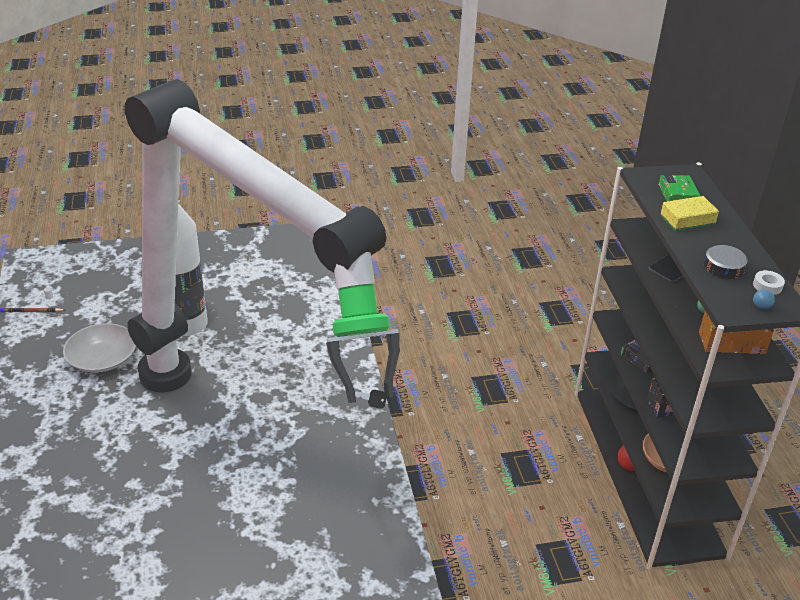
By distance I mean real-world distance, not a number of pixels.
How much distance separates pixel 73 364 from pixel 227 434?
341 mm

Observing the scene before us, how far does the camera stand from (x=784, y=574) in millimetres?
2393

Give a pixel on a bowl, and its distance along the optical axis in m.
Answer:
(99, 347), 1.917 m

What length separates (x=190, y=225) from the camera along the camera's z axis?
1.835 m

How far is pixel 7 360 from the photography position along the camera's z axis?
6.188 feet

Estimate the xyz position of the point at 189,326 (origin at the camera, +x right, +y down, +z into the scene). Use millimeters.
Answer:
(-422, 53, 1946)

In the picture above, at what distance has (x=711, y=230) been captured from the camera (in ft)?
7.196

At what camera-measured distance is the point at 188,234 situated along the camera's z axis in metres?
1.828

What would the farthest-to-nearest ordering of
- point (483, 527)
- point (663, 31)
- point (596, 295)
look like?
point (663, 31) → point (596, 295) → point (483, 527)

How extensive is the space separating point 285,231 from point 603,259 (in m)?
0.863

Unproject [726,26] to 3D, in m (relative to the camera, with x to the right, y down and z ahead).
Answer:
(1.033, -0.865, 3.072)

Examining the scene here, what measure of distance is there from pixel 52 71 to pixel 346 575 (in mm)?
3660

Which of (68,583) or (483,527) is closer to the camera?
(68,583)

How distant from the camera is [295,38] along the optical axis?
4863 millimetres

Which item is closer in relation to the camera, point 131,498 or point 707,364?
point 131,498

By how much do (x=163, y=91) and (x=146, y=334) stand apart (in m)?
0.501

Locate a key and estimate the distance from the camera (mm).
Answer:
(374,398), 1423 mm

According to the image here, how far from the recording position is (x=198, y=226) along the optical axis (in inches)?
138.68

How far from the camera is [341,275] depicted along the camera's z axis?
1.412 m
